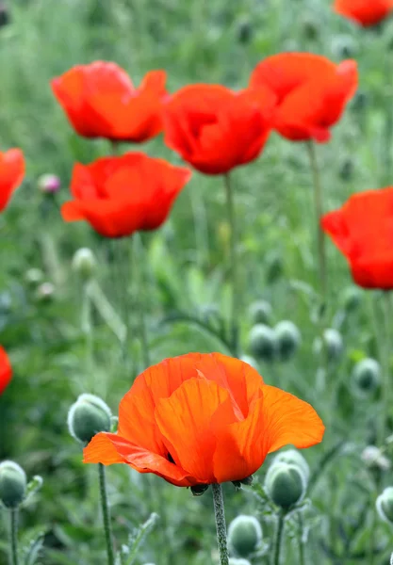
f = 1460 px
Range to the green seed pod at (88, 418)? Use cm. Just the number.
81.6
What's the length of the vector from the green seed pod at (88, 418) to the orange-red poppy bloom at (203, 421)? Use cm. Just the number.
15.2
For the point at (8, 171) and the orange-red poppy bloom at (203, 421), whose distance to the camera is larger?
point at (8, 171)
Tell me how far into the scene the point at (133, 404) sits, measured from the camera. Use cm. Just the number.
69.2
